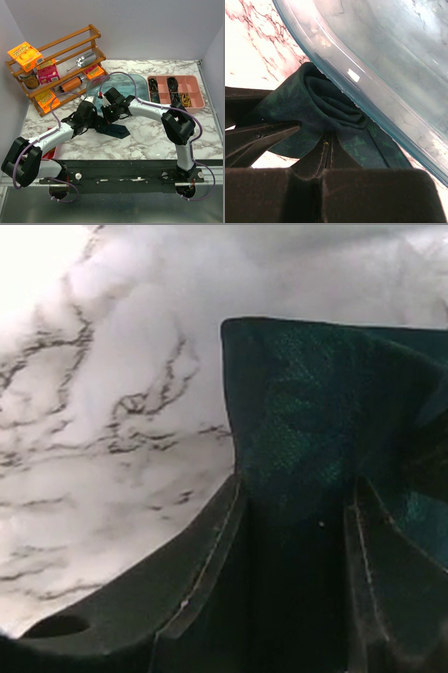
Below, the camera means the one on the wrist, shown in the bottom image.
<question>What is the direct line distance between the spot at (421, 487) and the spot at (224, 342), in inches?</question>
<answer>2.4 inches</answer>
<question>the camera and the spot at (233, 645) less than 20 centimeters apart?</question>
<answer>yes</answer>
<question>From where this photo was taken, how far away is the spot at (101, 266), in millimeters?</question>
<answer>181 millimeters</answer>
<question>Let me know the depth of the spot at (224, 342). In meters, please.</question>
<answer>0.138 meters</answer>
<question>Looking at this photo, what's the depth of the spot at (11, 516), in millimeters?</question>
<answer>191 millimeters</answer>
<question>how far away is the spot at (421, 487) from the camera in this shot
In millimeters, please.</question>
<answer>162 millimeters</answer>
